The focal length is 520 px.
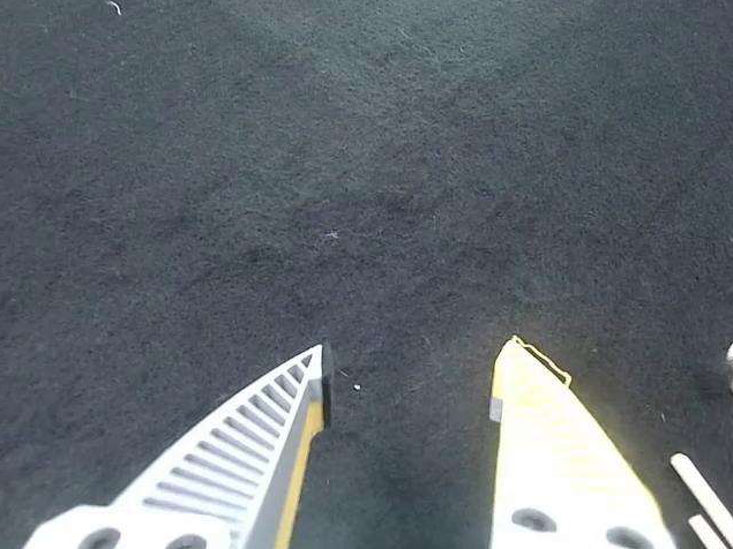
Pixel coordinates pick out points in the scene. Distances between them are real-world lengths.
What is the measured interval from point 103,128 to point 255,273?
0.289ft

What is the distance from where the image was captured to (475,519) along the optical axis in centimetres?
16.3

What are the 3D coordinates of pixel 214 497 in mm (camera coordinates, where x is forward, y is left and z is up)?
(85, 25, -36)

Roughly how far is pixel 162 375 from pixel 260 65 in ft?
0.473

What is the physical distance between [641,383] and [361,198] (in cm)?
12.4

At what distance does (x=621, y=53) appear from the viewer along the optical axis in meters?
0.281

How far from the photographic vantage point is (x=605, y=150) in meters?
0.245

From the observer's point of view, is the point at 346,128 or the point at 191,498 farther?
the point at 346,128

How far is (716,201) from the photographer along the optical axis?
0.241m

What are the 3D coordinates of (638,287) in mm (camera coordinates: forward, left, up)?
(212, -108, -5)

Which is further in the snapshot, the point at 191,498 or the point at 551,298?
the point at 551,298

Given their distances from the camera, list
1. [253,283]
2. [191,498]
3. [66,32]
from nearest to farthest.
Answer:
[191,498]
[253,283]
[66,32]

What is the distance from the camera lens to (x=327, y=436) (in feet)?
0.547

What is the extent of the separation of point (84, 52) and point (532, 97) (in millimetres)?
203

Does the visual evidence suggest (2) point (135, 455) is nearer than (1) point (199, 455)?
No

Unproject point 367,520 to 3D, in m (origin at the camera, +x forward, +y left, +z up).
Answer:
(0.157, 0.000, -0.073)

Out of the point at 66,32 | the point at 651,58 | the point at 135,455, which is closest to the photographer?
the point at 135,455

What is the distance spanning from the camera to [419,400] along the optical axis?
17.7 cm

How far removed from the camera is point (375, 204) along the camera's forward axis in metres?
0.210

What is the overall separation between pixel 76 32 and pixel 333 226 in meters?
0.145

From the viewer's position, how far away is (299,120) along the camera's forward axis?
22.4 centimetres

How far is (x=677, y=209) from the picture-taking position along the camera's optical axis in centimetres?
23.5

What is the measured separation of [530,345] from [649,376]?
4.5cm
